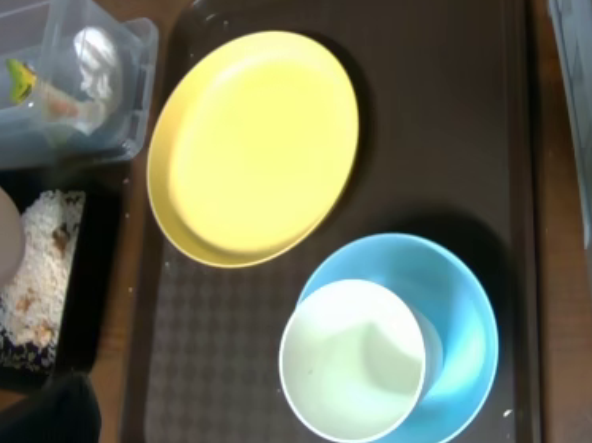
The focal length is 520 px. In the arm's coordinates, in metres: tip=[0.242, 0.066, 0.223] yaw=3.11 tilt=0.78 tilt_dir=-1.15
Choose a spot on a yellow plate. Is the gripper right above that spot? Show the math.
Yellow plate: pixel (253, 150)
Going straight down, the gripper lands at: (489, 383)
Error right in the picture ≈ -0.174 m
Error up in the picture ≈ 0.170 m
Picture right, in the arm's axes = (cos(yaw), sin(yaw)) = (cos(3.11), sin(3.11)) = (-1.000, 0.032)
Picture up, in the arm's axes = (-sin(yaw), cos(yaw)) = (-0.032, -1.000)
Move = error right × picture right + error up × picture up = -0.174 × (-1.000, 0.032) + 0.170 × (-0.032, -1.000) = (0.169, -0.176) m
New position = tip + move = (0.242, 0.066) + (0.169, -0.176) = (0.411, -0.110) m
Length of the move = √(0.169² + (-0.176)²) = 0.244 m
Lined up (within 0.02 m)? 0.244 ≥ 0.02, so no
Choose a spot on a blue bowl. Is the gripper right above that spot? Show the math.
Blue bowl: pixel (400, 261)
Going straight down, the gripper lands at: (489, 383)
Error right in the picture ≈ -0.051 m
Error up in the picture ≈ 0.070 m
Picture right, in the arm's axes = (cos(yaw), sin(yaw)) = (cos(3.11), sin(3.11)) = (-1.000, 0.032)
Picture up, in the arm's axes = (-sin(yaw), cos(yaw)) = (-0.032, -1.000)
Move = error right × picture right + error up × picture up = -0.051 × (-1.000, 0.032) + 0.070 × (-0.032, -1.000) = (0.049, -0.072) m
New position = tip + move = (0.242, 0.066) + (0.049, -0.072) = (0.291, -0.006) m
Length of the move = √(0.049² + (-0.072)²) = 0.087 m
Lined up (within 0.02 m)? 0.087 ≥ 0.02, so no
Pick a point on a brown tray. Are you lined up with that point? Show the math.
Brown tray: pixel (411, 7)
Going straight down, the gripper lands at: (489, 383)
Error right in the picture ≈ -0.043 m
Error up in the picture ≈ 0.261 m
Picture right, in the arm's axes = (cos(yaw), sin(yaw)) = (cos(3.11), sin(3.11)) = (-1.000, 0.032)
Picture up, in the arm's axes = (-sin(yaw), cos(yaw)) = (-0.032, -1.000)
Move = error right × picture right + error up × picture up = -0.043 × (-1.000, 0.032) + 0.261 × (-0.032, -1.000) = (0.035, -0.262) m
New position = tip + move = (0.242, 0.066) + (0.035, -0.262) = (0.277, -0.196) m
Length of the move = √(0.035² + (-0.262)²) = 0.264 m
Lined up (within 0.02 m)? 0.264 ≥ 0.02, so no
